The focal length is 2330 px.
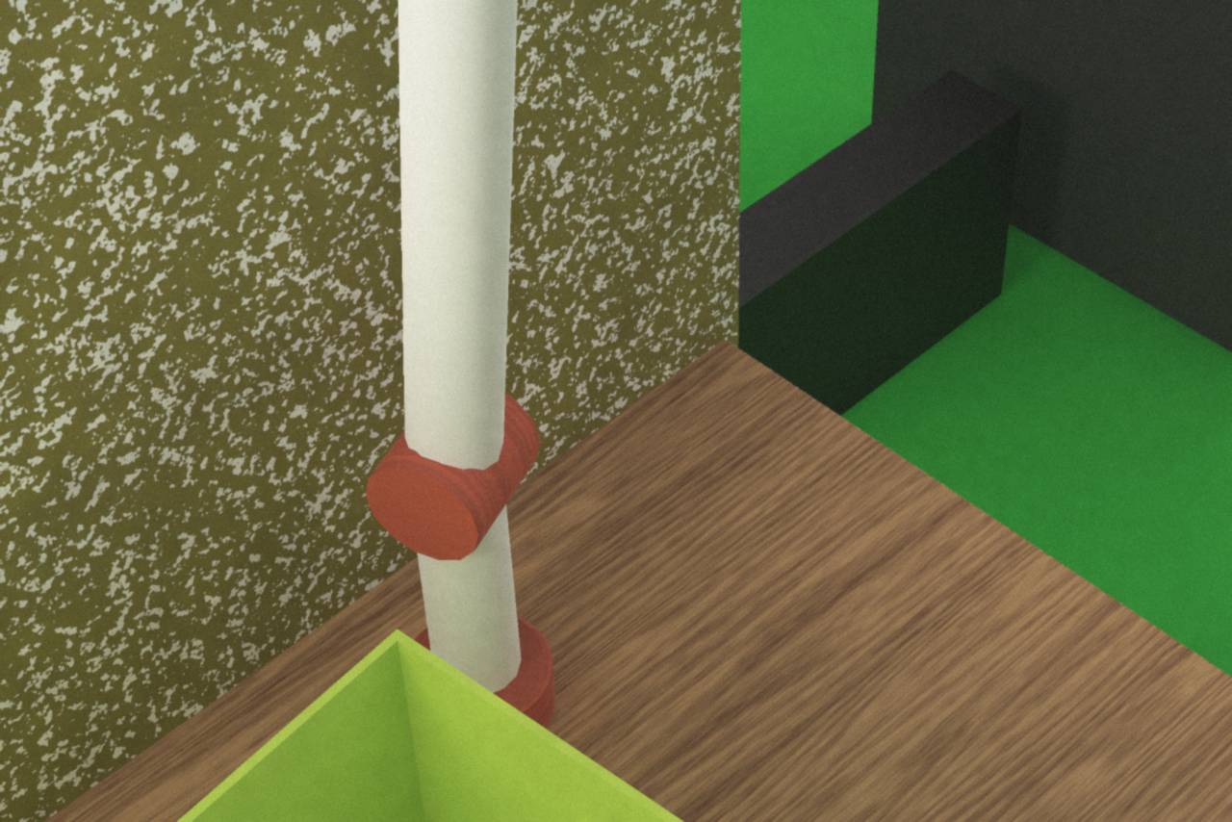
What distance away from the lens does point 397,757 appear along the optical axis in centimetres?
103.4

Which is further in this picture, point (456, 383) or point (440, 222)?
point (456, 383)

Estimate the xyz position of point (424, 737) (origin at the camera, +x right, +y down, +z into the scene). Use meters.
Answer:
(-0.084, 0.144, 1.028)

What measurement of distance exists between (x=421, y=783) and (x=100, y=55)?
0.36 meters

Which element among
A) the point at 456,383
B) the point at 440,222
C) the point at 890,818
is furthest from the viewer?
the point at 890,818

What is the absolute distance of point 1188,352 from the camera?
2.42 meters

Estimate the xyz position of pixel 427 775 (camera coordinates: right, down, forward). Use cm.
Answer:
(-8.5, 16.4, 105.0)

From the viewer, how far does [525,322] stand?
3.967 ft

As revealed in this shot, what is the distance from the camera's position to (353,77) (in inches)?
40.28

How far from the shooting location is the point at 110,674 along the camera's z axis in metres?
1.11

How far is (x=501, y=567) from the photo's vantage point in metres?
1.08

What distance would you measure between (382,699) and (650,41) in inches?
14.46

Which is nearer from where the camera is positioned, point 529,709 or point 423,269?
point 423,269

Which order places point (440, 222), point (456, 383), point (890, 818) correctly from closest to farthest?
1. point (440, 222)
2. point (456, 383)
3. point (890, 818)

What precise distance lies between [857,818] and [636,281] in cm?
32.0

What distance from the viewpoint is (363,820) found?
3.399ft

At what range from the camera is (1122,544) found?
2.24 metres

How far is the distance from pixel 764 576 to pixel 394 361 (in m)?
0.23

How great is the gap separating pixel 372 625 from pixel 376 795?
0.626 feet

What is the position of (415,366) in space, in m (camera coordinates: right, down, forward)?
(-0.085, -0.019, 0.983)

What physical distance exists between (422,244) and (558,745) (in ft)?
0.69

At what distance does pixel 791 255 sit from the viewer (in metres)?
2.16

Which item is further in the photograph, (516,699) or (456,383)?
(516,699)
